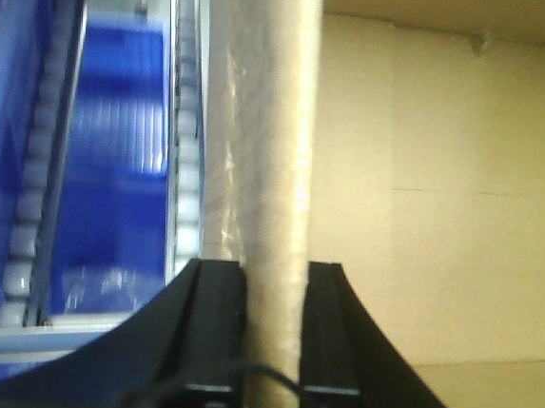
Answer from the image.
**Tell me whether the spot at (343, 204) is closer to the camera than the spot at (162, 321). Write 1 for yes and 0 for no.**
0

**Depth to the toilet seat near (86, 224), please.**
I'd need a view that shows the toilet seat, and this one doesn't.

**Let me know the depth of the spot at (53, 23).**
The camera is 54.6 cm from the spot at (53, 23).

